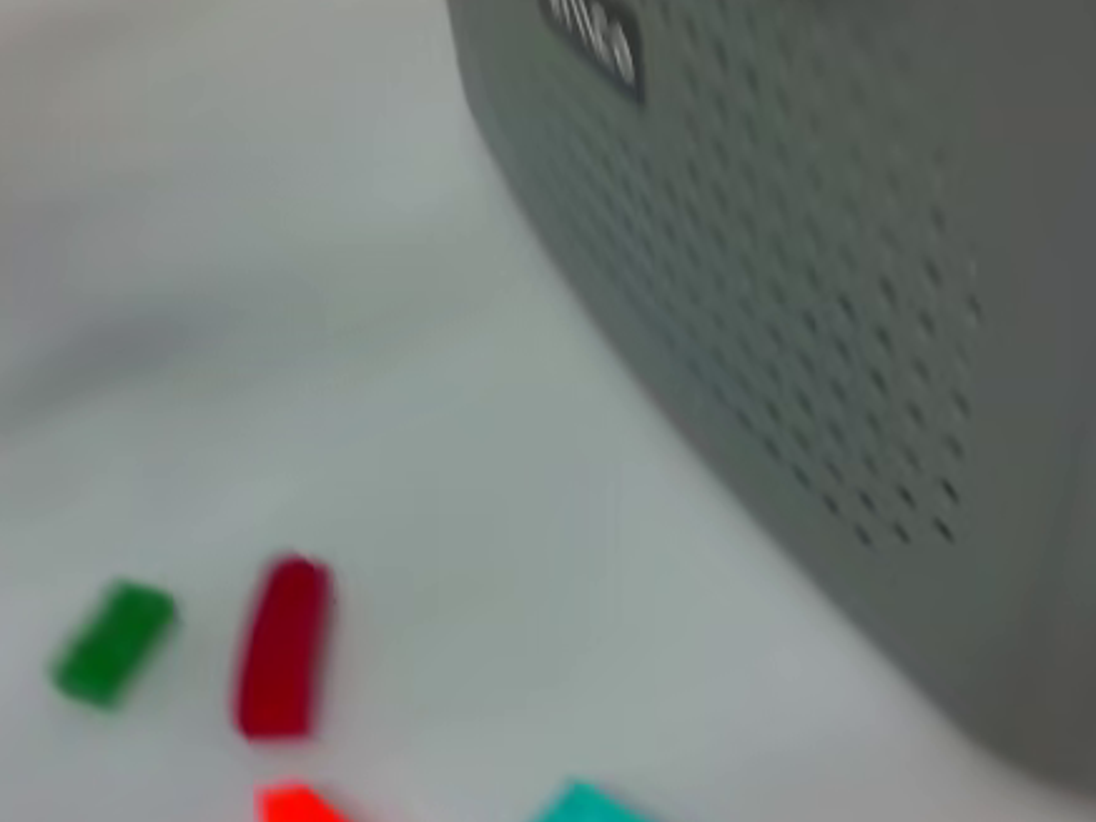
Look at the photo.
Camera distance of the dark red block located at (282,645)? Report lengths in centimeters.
The range from the camera to the dark red block located at (282,645) is 34.4 centimeters.
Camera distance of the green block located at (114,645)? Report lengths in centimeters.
The range from the camera to the green block located at (114,645) is 36.0 centimeters.
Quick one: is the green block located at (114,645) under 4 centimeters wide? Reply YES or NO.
YES.
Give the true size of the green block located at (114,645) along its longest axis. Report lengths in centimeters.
Lengthwise, the green block located at (114,645) comes in at around 3.3 centimeters.
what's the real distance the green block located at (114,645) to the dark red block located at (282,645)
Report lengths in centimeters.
The distance of the green block located at (114,645) from the dark red block located at (282,645) is about 4.3 centimeters.
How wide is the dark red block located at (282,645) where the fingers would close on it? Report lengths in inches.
The real-world width of the dark red block located at (282,645) is close to 0.7 inches.
